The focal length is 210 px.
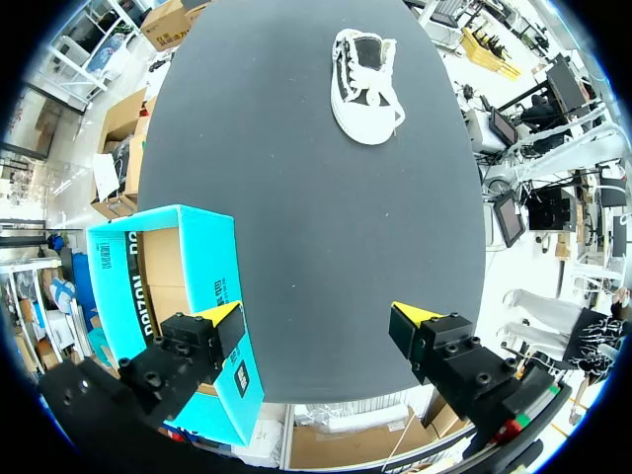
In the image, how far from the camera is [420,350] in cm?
7.2

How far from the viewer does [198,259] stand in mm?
193

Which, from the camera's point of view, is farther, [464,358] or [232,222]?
[232,222]

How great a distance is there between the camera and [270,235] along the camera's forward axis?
0.311 meters

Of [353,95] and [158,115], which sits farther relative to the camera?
[158,115]

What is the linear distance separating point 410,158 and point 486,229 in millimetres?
890

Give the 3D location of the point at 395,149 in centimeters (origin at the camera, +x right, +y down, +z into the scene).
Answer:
(13.0, -13.8, 31.6)

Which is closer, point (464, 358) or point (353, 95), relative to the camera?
point (464, 358)

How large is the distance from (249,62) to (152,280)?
1.560 feet

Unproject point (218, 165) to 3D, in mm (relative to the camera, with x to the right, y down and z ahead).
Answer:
(-166, -110, 308)

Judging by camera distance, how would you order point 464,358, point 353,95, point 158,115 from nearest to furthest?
point 464,358, point 353,95, point 158,115

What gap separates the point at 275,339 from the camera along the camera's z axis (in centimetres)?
31.2

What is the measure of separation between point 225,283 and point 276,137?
0.236 m

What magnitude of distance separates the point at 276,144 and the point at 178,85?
1.038ft

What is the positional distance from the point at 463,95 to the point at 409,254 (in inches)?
67.60

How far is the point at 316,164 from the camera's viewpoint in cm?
31.2

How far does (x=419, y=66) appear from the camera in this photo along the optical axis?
31.8cm

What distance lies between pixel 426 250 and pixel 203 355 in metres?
0.343

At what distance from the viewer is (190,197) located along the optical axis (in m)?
0.307

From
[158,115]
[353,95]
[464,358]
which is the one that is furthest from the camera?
[158,115]

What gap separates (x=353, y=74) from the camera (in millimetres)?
242

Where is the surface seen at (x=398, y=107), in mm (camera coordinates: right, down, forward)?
(123, -191, 262)

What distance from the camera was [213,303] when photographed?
0.686 feet
